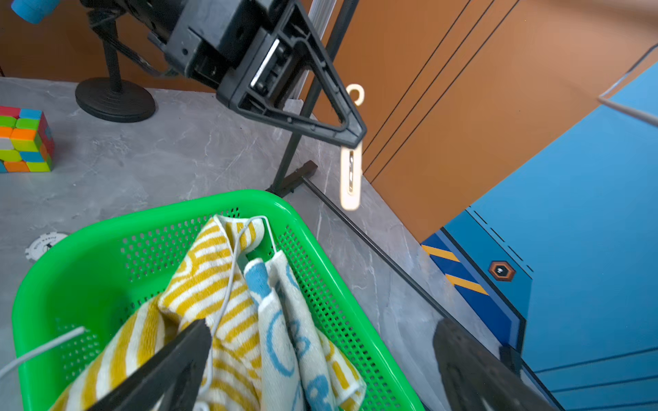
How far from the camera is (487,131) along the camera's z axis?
45.9 cm

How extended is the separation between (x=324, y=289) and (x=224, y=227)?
154 millimetres

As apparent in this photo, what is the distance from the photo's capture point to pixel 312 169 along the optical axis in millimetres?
554

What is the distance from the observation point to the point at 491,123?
1.482ft

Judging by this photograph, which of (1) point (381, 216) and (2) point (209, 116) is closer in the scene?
(2) point (209, 116)

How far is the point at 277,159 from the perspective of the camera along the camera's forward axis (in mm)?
552

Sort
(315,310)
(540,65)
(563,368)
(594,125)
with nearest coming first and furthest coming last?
(315,310) < (594,125) < (540,65) < (563,368)

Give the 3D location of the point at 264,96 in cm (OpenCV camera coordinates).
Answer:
(-3.5, -5.9, 14.0)

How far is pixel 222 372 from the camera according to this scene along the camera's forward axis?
0.185 metres

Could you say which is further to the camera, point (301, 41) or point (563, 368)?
point (563, 368)

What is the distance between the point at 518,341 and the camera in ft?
1.638

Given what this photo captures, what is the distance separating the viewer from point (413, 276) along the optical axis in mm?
521

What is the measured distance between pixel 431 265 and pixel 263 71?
580 millimetres

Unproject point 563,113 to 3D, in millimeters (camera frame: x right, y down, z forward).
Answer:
(403, -136, 384)

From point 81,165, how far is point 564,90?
2.518ft

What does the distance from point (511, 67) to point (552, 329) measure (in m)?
0.479

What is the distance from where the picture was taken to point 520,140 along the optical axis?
42.8cm

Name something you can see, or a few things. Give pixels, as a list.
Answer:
- white wire hanger (234,262)
